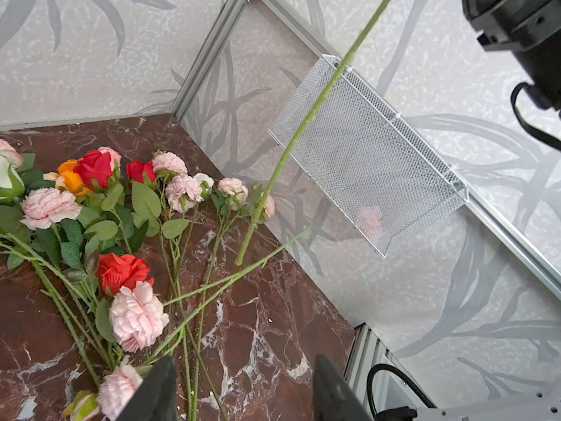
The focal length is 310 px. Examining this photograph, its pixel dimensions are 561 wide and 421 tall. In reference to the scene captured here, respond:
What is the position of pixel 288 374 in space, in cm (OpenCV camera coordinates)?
(0.9, 27.2, 56.8)

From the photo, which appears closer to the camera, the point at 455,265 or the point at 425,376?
the point at 455,265

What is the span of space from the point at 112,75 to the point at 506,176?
788 mm

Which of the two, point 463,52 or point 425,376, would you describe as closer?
point 463,52

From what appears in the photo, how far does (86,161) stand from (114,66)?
25.6 cm

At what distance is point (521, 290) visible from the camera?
0.671 metres

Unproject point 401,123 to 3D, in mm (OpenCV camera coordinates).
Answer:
(229, -160, 626)

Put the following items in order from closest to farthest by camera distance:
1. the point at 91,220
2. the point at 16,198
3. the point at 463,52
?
the point at 16,198, the point at 91,220, the point at 463,52

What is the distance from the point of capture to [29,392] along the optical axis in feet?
1.033

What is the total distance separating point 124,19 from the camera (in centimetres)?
52.4

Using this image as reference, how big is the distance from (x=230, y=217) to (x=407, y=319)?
1.541ft

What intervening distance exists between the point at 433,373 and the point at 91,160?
0.849 m

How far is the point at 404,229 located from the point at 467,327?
0.857ft

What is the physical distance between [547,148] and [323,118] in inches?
15.35

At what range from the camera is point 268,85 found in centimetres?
74.3

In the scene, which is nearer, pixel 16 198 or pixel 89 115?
pixel 16 198

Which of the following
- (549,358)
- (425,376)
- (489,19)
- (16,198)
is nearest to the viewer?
(489,19)

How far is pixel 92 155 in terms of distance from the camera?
1.427ft

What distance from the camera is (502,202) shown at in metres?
0.638

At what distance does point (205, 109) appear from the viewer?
827 millimetres

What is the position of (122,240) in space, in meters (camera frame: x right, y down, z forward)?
(-0.266, 0.047, 0.490)

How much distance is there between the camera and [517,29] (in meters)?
0.178

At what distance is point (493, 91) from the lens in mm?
591
